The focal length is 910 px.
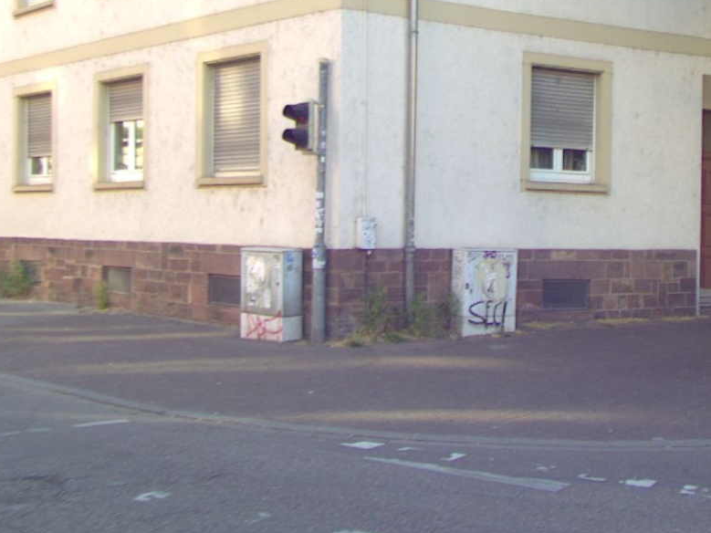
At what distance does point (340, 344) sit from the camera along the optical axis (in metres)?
10.6

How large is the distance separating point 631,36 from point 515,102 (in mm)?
2196

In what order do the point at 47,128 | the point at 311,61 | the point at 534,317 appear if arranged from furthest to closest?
the point at 47,128, the point at 534,317, the point at 311,61

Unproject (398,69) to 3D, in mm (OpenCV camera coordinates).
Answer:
(530, -2338, 11055)

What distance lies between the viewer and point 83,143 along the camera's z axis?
14.8 meters

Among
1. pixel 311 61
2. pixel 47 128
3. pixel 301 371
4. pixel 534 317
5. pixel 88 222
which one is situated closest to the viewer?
pixel 301 371

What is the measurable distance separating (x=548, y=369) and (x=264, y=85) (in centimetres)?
509

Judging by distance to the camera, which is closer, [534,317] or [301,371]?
[301,371]

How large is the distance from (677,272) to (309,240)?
18.3 feet

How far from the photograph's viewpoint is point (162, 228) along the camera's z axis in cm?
1330

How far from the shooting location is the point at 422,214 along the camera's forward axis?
1135 cm

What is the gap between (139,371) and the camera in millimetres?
9682

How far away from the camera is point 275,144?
11.6 meters

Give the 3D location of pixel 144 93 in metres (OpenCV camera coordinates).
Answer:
(-3.12, -2.47, 13.52)

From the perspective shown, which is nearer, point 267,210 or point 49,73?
point 267,210

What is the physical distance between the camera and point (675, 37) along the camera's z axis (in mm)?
12825

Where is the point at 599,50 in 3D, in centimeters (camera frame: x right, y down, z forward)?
(341, -290, 1236)

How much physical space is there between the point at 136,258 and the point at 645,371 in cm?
774

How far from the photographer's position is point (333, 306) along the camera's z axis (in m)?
10.9

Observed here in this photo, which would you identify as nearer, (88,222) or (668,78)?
(668,78)

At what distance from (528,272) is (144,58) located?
21.1ft

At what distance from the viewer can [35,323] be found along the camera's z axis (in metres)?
12.8

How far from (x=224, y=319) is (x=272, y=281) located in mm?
1548
